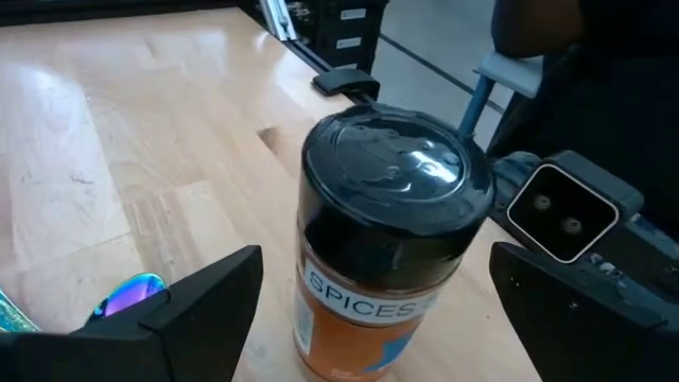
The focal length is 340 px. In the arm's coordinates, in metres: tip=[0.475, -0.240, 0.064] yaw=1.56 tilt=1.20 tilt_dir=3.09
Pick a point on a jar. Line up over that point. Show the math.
Jar: pixel (387, 249)
Spot straight below the gripper: (374, 254)
Gap right in the image: about -0.004 m
Gap up in the image: about -0.024 m
Image right, in the arm's axes = (cos(yaw), sin(yaw)) = (cos(1.56), sin(1.56)) = (0.011, 1.000)
Image up, in the arm's axes = (-sin(yaw), cos(yaw)) = (-1.000, 0.011)
Move = gap right * image right + gap up * image up = -0.004 * (0.011, 1.000) + (-0.024) * (-1.000, 0.011) = (0.024, -0.004) m
New position = tip + move = (0.475, -0.240) + (0.024, -0.004) = (0.499, -0.244) m
Distance to move = sqrt(0.024^2 + (-0.004)^2) = 0.024 m
Lined up already (within 0.02 m)? 0.024 >= 0.02, so no
